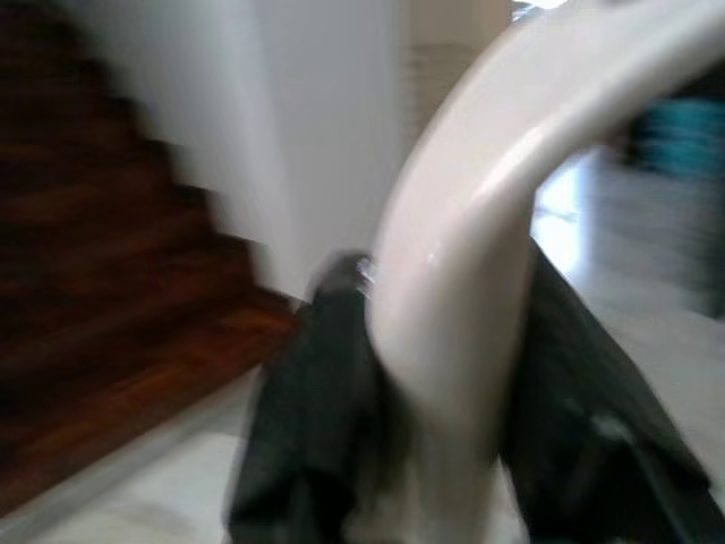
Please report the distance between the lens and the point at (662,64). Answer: About 7.1cm.
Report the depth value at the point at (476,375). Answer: Approximately 6.1cm.
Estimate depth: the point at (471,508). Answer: Somewhere near 7.6cm.
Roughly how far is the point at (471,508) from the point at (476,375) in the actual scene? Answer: Best guess: 3.0cm.
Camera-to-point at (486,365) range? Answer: Around 6.1cm.
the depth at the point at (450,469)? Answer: Roughly 6.9cm from the viewpoint.
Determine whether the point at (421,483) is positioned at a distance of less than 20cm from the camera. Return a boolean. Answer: True
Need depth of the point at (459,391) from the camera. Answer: The depth is 6.1cm.
